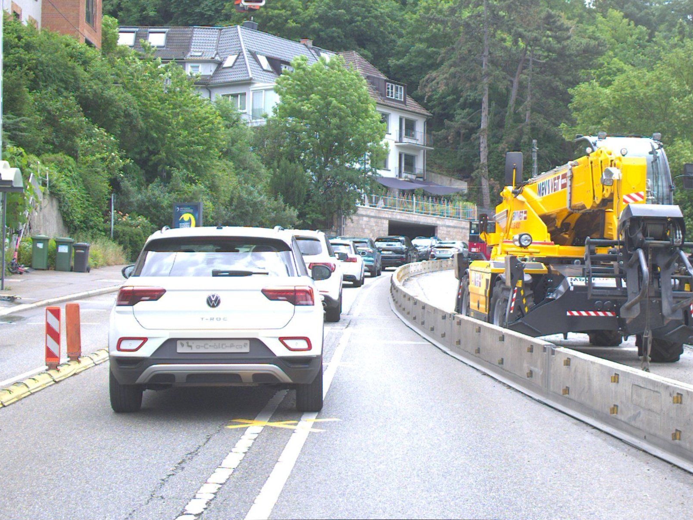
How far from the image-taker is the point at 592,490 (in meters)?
8.92

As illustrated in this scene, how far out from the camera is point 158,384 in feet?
37.3

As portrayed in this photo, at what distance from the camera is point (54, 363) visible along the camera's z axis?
56.5 ft

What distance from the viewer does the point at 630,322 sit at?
59.2 ft

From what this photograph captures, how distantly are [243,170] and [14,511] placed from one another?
70.2 meters

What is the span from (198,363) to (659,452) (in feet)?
11.4

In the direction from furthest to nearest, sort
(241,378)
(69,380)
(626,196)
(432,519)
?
(626,196) > (69,380) > (241,378) > (432,519)

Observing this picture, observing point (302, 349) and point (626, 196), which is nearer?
point (302, 349)

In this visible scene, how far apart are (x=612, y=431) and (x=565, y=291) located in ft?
22.5

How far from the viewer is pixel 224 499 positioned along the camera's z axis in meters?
8.53

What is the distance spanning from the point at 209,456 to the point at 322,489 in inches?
59.8

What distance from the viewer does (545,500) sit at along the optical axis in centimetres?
852

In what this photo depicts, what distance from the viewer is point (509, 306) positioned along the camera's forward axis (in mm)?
19227

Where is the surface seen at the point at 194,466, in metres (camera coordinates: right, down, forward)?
(-0.99, 1.34, 9.71)

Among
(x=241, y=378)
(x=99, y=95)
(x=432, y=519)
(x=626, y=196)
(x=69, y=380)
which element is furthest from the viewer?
(x=99, y=95)

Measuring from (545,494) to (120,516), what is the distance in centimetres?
249

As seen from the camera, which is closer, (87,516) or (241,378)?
(87,516)

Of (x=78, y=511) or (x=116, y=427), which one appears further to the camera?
(x=116, y=427)

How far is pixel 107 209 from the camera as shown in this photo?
58.2 meters

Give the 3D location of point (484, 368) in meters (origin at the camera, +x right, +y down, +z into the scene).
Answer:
(1.61, 1.26, 17.30)

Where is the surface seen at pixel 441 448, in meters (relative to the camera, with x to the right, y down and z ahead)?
(0.69, 1.35, 10.76)

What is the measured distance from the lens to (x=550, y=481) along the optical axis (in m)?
9.25

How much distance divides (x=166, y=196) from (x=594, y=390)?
52551 millimetres
